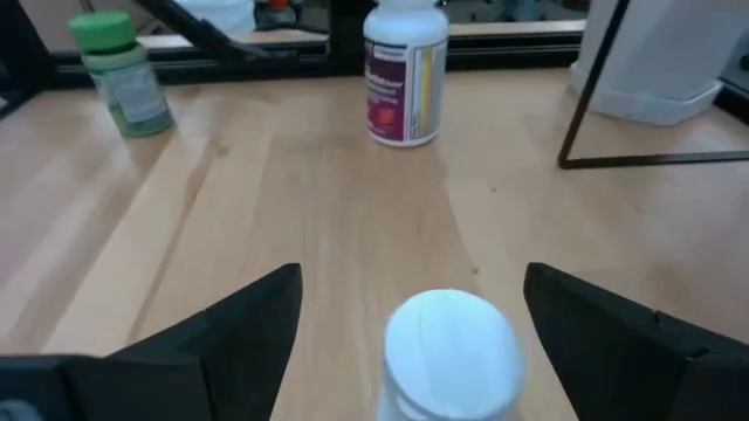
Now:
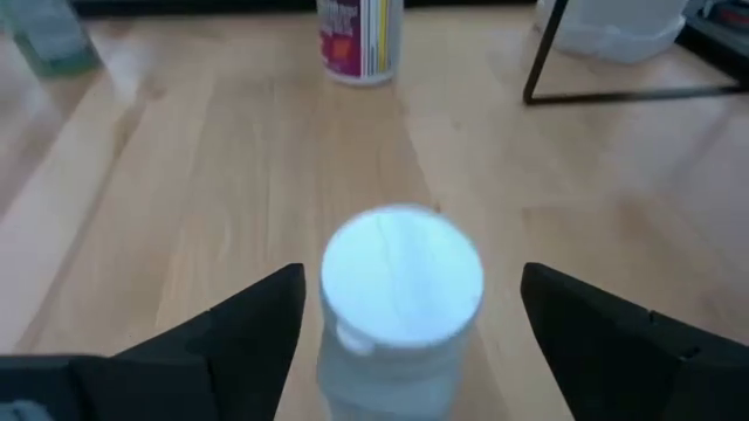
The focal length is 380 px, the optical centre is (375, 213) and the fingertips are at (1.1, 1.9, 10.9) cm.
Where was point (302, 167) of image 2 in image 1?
[348, 227]
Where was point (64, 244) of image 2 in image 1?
[141, 294]
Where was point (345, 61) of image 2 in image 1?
[390, 127]
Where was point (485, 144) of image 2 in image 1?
[521, 207]
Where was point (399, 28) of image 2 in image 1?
[440, 92]
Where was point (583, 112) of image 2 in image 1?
[619, 176]
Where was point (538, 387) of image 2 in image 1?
out of view
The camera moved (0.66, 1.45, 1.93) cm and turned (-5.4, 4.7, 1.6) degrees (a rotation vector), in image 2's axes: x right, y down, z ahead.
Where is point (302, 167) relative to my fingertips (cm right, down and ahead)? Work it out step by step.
Match in image 1: (348, 227)
Lens distortion: small
With the camera's turn undone = (348, 227) rotated by (5.4, -4.7, -1.6) degrees = (316, 192)
Parallax in y = 192 - 167 = 25 px
Pixels from centre = 192 - 213 = -21 px
Depth = (focal length * move down - pixels from centre * move ahead) / parallax = (380 * 1.45 - (-21) * 1.93) / 25 = (551 - (-40.53)) / 25 = 591.53 / 25 = 23.7 cm
Right of the camera = (x - centre x) * depth / focal length = (302 - 375) * 23.7 / 380 = -4.6 cm
Down from the camera = (y - centre y) * depth / focal length = (167 - 213) * 23.7 / 380 = -2.9 cm
Offset = (right, down, depth) - fingertips = (-4.6, -2.9, 23.7) - (1.1, 1.9, 10.9) = (-5.7, -4.8, 12.8) cm
Between the fingers? no
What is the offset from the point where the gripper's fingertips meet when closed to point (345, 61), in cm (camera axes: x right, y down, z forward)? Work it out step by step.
Match in image 1: (390, 127)
Lens distortion: small
With the camera's turn undone = (390, 127) rotated by (5.4, -4.7, -1.6) degrees = (356, 88)
Parallax in y = 88 - 61 = 27 px
Pixels from centre = 88 - 213 = -125 px
Depth = (focal length * move down - pixels from centre * move ahead) / parallax = (380 * 1.45 - (-125) * 1.93) / 27 = (551 - (-241.25)) / 27 = 792.25 / 27 = 29.3 cm
Right of the camera = (x - centre x) * depth / focal length = (345 - 375) * 29.3 / 380 = -2.3 cm
Down from the camera = (y - centre y) * depth / focal length = (61 - 213) * 29.3 / 380 = -11.7 cm
Offset = (right, down, depth) - fingertips = (-2.3, -11.7, 29.3) - (1.1, 1.9, 10.9) = (-3.4, -13.6, 18.4) cm
Between the fingers? no
